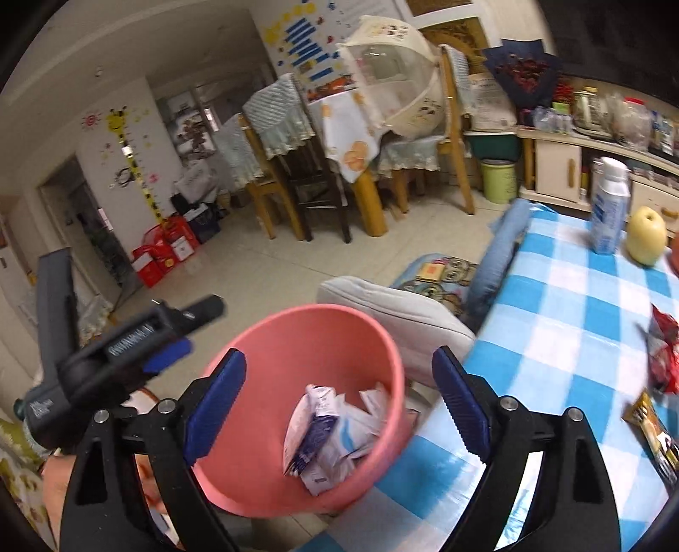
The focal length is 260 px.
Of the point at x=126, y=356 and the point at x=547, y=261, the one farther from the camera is the point at x=547, y=261.
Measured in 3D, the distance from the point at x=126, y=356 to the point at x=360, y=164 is 121.9 cm.
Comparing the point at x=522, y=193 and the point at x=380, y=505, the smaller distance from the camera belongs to the point at x=380, y=505.
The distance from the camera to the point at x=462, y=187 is 119.7 cm.
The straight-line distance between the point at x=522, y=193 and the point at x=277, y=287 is 140.5 cm.
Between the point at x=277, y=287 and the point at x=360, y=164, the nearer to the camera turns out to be the point at x=360, y=164.
